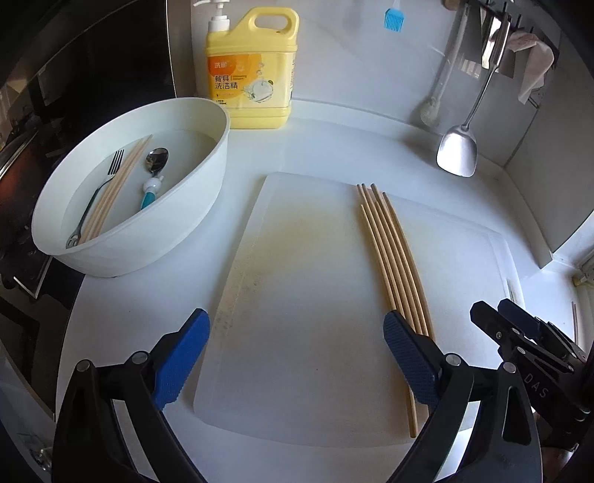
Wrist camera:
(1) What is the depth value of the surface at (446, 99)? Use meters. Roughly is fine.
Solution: About 0.30 m
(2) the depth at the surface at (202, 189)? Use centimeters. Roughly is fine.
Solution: About 19 cm
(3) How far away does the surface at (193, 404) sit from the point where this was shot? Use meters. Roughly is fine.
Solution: About 0.13 m
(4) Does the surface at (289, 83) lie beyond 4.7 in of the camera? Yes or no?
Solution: Yes
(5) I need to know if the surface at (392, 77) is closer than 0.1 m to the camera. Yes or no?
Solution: No
